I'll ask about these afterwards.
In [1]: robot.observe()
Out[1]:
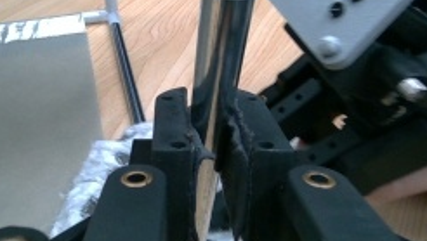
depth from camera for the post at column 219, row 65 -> 8.2 cm
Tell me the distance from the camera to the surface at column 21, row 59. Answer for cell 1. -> 29.2 cm
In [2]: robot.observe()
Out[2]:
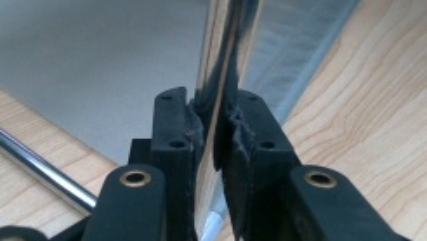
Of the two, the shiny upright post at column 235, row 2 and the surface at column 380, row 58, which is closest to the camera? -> the shiny upright post at column 235, row 2
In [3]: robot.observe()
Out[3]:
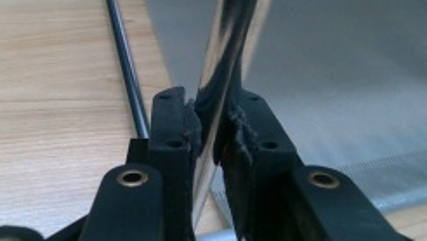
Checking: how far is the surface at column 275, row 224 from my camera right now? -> 8.3 cm
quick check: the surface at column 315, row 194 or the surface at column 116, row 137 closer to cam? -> the surface at column 315, row 194
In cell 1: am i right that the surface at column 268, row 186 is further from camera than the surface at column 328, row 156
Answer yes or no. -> no
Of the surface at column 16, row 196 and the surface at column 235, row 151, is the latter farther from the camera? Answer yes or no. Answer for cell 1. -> no
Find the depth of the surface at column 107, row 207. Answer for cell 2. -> 6.3 cm
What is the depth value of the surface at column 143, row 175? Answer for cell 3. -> 7.3 cm
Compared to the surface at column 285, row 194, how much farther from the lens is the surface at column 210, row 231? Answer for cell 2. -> 9.8 cm
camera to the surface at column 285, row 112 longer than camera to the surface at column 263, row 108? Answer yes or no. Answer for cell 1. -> yes
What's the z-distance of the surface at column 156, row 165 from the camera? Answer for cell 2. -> 7.8 cm
